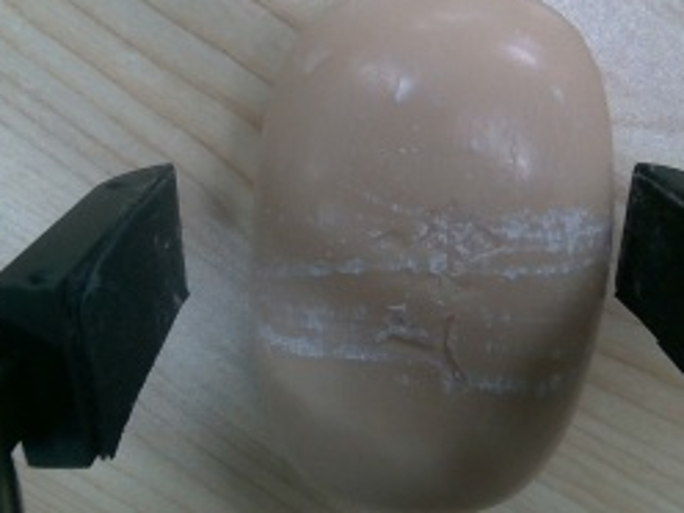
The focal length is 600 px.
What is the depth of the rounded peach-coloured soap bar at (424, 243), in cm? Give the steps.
True size: about 4.6 cm
Edges: (258, 238), (608, 249)
Apparent size = sqrt((608 - 258)^2 + (249 - 238)^2) = 350 px
Distance = focal length * true size / apparent size = 600 * 4.6 / 350 = 7.9 cm
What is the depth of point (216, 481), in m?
0.127
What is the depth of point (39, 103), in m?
0.111
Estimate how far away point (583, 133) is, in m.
0.075
